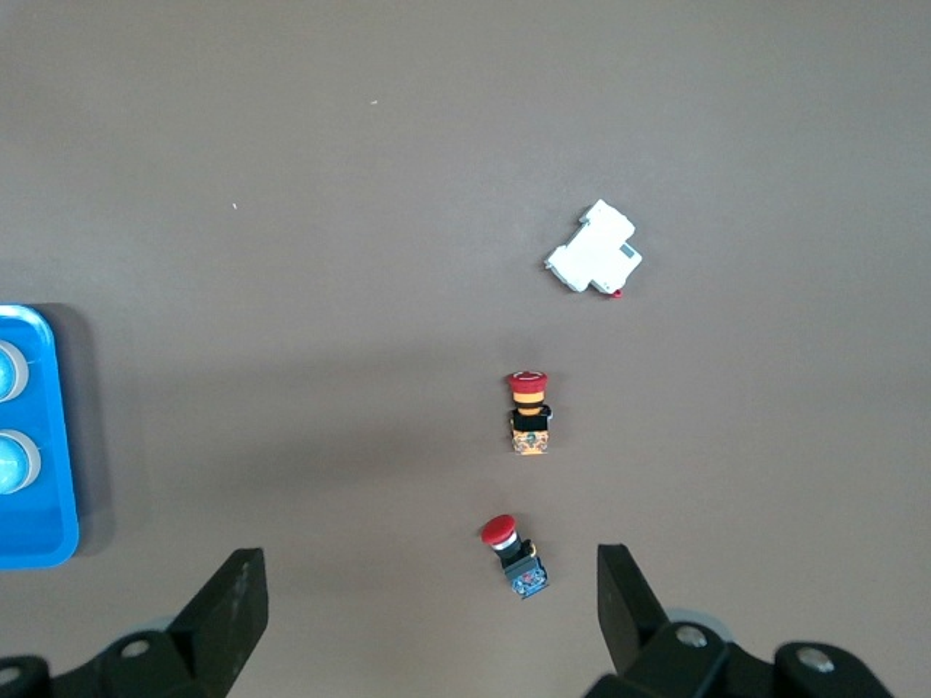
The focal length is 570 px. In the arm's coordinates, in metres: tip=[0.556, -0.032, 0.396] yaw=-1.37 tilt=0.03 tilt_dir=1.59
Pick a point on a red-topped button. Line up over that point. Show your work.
Red-topped button: at (525, 381)
Where the gripper would land: (465, 366)
Gap right in the image ≈ 0.058 m
Gap up in the image ≈ -0.012 m
Image right, in the arm's axes = (cos(yaw), sin(yaw)) = (cos(-1.37), sin(-1.37)) = (0.199, -0.980)
Image up, in the arm's axes = (-sin(yaw), cos(yaw)) = (0.980, 0.199)
Move = gap right × image right + gap up × image up = 0.058 × (0.199, -0.980) + (-0.012) × (0.980, 0.199) = (0.000, -0.059) m
Target = tip + move = (0.556, -0.032) + (0.000, -0.059) = (0.556, -0.091) m
Length of the move = √(0.000² + (-0.059)²) = 0.059 m
Lined up to begin with (within 0.02 m)? 0.059 ≥ 0.02, so no
